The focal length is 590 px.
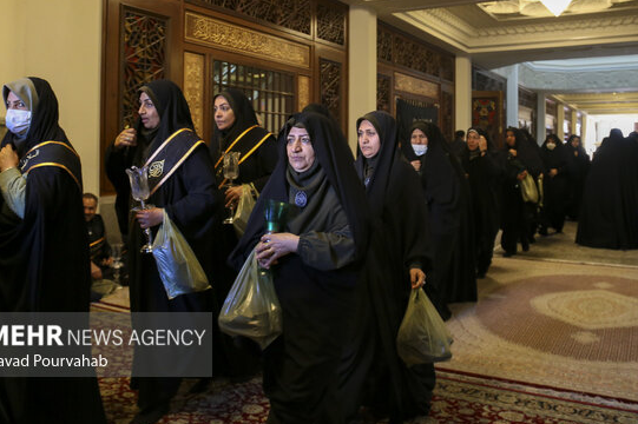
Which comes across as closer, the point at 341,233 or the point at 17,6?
the point at 341,233

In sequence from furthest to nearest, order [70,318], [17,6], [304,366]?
1. [17,6]
2. [70,318]
3. [304,366]

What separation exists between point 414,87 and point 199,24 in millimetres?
4998

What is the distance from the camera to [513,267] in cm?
626

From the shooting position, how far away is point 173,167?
2597mm

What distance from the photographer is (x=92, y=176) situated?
16.0ft

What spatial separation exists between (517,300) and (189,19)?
3.95 meters

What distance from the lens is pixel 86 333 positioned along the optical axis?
7.56 ft

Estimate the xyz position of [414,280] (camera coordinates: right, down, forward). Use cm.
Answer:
(41, 29, 254)

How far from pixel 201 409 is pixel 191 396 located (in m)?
0.16

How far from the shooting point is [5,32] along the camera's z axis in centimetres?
445

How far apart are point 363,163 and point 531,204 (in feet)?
16.2

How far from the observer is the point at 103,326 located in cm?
390

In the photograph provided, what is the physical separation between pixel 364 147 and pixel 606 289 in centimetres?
356

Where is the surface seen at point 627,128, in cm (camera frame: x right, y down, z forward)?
(1548, -417, 2965)

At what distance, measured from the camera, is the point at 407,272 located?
2.63 meters

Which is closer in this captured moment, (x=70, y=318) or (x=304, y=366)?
(x=304, y=366)

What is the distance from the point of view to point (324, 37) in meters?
7.65

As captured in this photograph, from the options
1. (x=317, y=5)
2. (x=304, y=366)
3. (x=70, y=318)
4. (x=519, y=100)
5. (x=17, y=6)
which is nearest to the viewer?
(x=304, y=366)

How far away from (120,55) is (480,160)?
340cm

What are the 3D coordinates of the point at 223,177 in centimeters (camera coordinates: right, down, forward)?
(-54, -20, 332)

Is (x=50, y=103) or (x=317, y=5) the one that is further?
(x=317, y=5)

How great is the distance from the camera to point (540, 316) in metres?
4.36
